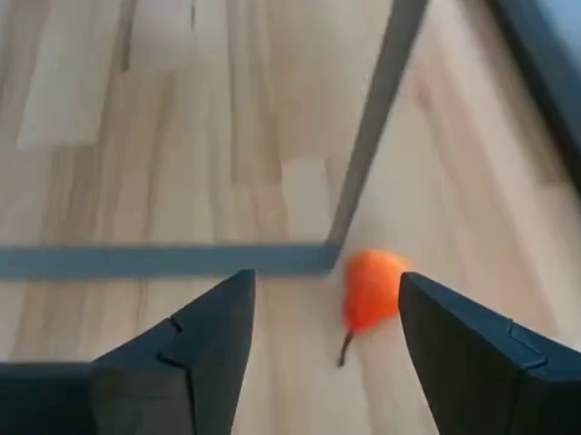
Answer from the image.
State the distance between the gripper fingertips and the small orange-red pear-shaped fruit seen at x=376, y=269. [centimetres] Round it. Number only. 8
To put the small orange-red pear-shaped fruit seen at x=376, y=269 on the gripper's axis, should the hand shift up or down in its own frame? down
